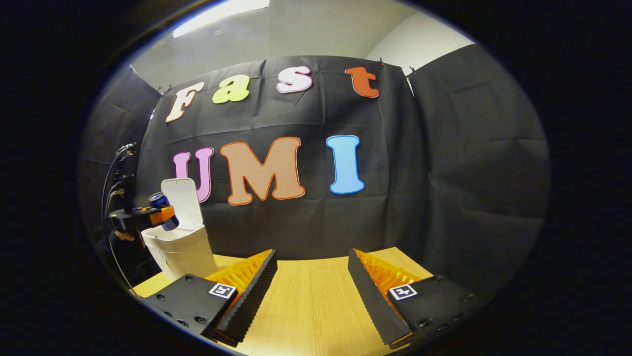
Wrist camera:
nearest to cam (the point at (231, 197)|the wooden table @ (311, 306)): the wooden table @ (311, 306)
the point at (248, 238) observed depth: 70.2 centimeters
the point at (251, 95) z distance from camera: 66.7 centimeters
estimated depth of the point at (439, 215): 65.7 centimeters
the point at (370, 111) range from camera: 68.9 centimeters
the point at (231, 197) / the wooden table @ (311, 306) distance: 59.1 centimeters
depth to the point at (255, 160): 65.6 centimeters
